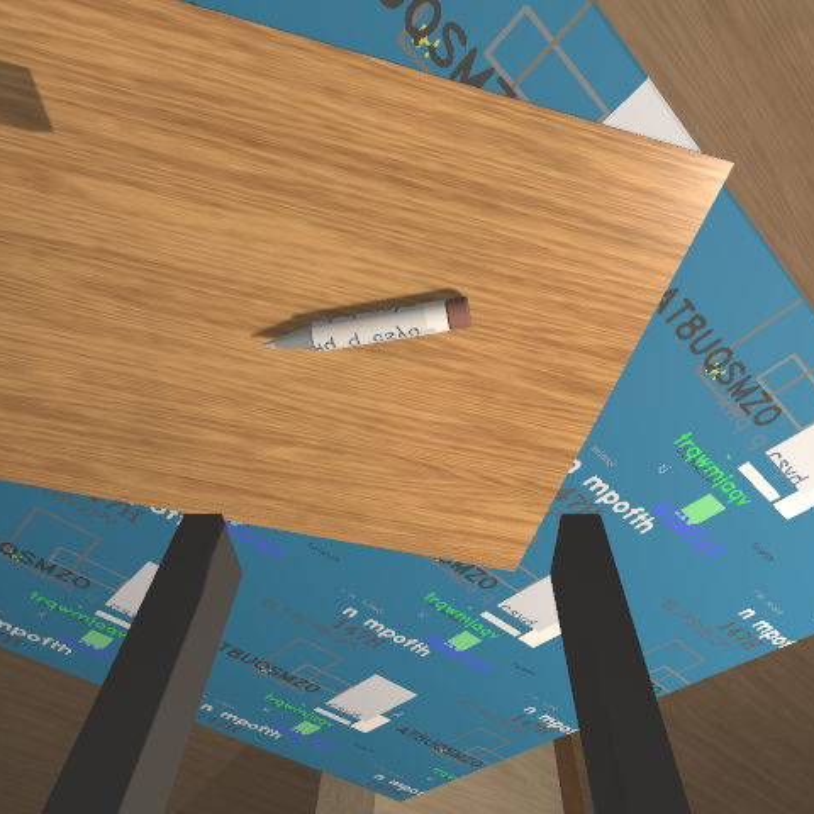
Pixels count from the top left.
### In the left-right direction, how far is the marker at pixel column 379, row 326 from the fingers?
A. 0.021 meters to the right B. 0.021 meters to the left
B

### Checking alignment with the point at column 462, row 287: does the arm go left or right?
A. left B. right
B

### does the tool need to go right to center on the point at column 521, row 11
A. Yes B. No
A

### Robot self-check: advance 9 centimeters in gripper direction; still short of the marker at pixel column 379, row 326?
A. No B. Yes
B

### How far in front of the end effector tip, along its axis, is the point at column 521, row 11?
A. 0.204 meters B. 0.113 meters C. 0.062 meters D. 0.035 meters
A

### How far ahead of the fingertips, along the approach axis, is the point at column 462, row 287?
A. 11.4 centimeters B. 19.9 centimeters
B

